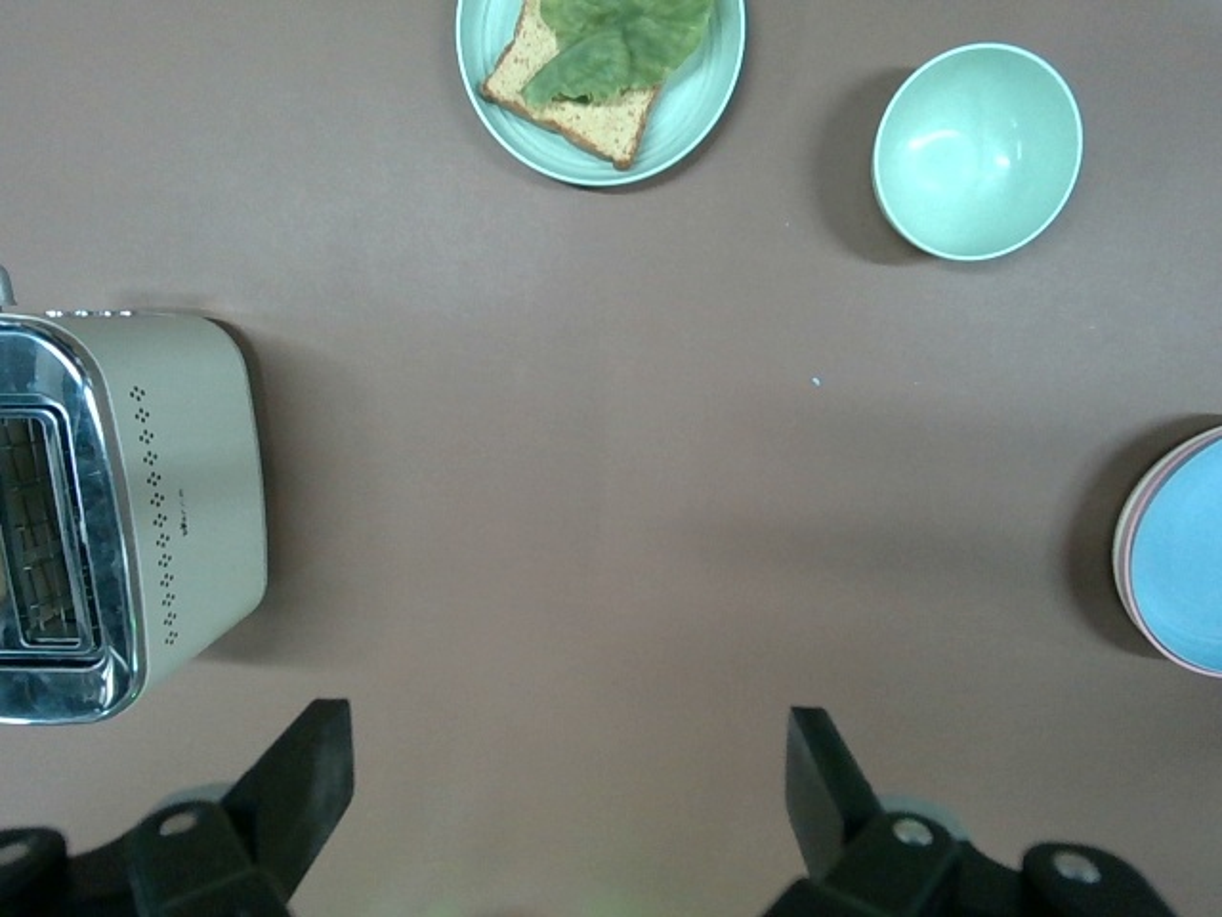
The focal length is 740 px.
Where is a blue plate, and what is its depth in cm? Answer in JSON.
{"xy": [1184, 554], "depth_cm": 55.8}
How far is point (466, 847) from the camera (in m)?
0.66
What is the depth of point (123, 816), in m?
0.67
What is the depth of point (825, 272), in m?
0.55
